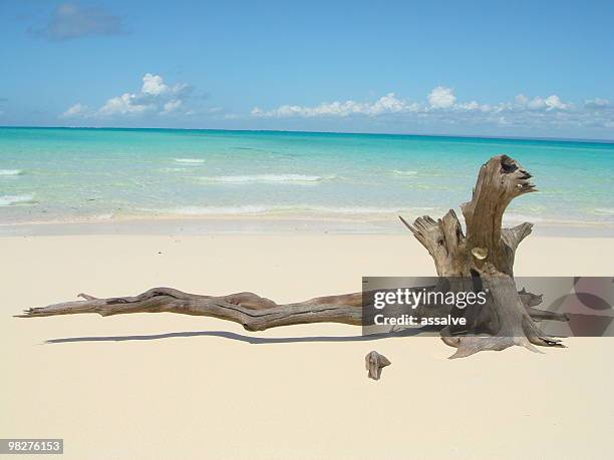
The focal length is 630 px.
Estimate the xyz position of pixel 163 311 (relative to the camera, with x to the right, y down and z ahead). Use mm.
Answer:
(-1094, 617, 4754)

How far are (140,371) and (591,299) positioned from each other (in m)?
4.11

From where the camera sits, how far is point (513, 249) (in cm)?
495

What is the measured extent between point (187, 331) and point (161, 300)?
0.69m

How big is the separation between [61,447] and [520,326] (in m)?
3.28

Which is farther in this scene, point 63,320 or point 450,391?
point 63,320

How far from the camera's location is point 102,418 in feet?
11.8

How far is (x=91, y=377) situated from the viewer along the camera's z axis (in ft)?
13.8

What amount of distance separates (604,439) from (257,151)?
37.5 meters

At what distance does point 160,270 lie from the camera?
7.68 metres

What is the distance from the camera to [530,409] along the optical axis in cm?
382

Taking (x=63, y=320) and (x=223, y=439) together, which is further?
(x=63, y=320)

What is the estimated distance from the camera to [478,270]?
186 inches

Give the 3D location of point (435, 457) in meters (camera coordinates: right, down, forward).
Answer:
(0.67, 1.19, 3.27)

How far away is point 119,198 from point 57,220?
3.77 m

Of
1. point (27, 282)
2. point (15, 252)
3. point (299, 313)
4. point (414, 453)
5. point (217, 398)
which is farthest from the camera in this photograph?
point (15, 252)

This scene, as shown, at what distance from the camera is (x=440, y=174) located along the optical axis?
2659 cm

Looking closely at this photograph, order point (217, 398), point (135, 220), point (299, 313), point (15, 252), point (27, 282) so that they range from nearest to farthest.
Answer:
point (217, 398)
point (299, 313)
point (27, 282)
point (15, 252)
point (135, 220)

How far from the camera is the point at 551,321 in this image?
210 inches

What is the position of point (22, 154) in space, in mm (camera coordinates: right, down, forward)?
(-14226, -3764, 31297)

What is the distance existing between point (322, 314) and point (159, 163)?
81.3 feet

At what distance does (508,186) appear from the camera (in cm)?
436

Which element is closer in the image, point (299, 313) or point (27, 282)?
point (299, 313)
